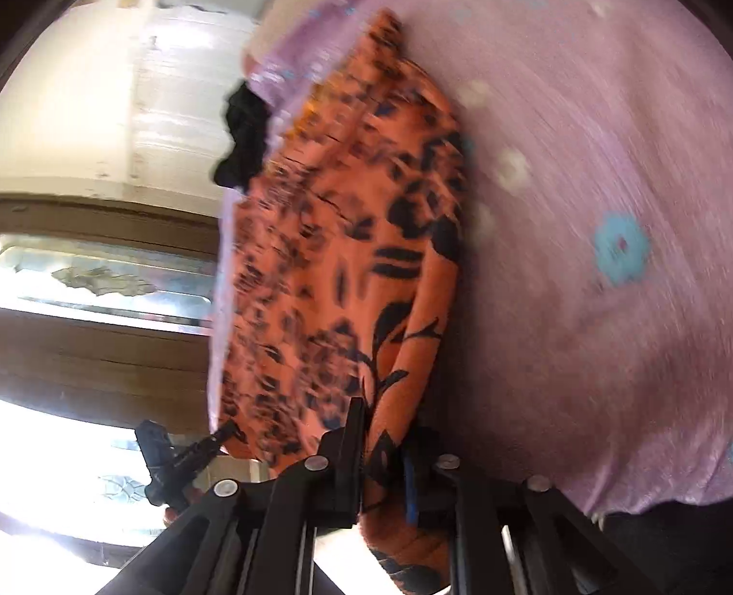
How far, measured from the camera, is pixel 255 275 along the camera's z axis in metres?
0.366

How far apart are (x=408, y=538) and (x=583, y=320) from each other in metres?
0.093

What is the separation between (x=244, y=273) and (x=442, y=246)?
0.374 meters

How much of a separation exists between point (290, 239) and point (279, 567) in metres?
0.278

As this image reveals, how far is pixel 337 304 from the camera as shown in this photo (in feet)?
0.632

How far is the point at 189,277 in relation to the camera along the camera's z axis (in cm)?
117.7

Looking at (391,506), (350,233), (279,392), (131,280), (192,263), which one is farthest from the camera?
(192,263)

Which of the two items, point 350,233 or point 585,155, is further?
point 350,233

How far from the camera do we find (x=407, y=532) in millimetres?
70

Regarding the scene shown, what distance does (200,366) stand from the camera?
3.498ft

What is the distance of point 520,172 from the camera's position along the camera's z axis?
0.113 meters

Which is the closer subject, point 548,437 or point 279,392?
point 548,437

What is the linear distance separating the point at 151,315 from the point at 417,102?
1.290 metres

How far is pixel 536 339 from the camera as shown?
95 mm

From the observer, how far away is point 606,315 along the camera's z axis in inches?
2.98

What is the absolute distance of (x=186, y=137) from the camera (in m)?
1.311

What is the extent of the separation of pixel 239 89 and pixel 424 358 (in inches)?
34.25

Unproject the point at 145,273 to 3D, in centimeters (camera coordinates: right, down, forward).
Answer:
(-97.8, -13.1, 104.6)

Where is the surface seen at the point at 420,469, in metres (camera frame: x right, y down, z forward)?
(0.015, 0.047, 0.071)

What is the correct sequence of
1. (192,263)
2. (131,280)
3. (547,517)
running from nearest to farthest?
1. (547,517)
2. (131,280)
3. (192,263)

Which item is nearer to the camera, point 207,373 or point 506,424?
point 506,424

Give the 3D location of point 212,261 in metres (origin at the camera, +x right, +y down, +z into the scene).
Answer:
(-0.726, -0.184, 1.264)

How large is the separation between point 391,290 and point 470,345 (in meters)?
0.041
